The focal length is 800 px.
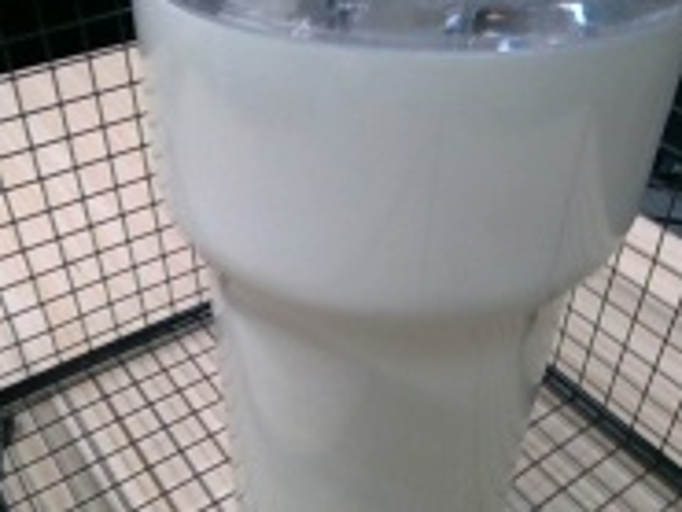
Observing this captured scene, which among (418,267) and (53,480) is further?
(53,480)

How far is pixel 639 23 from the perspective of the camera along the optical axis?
11.1 cm

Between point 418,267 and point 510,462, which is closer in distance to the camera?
point 418,267

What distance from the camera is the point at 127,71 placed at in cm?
54.4

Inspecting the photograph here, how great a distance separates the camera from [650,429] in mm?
306

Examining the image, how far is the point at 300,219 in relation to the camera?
4.90 inches

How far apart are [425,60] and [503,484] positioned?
0.13m

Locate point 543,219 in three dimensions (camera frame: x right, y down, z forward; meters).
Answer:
(0.031, -0.006, 0.124)

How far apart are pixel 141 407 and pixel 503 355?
19.2 centimetres

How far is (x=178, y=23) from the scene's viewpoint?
117mm

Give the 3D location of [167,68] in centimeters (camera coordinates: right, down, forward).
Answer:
(-2.7, -3.0, 12.5)

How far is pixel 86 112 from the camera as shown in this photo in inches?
19.55

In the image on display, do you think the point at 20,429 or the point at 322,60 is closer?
the point at 322,60

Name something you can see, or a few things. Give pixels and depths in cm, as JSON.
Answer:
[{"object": "tumbler", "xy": [411, 274], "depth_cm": 12.7}]

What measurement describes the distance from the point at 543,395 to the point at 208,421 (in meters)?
0.13

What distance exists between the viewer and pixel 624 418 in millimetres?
311

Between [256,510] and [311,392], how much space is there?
65 millimetres

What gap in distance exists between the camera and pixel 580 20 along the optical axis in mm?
107
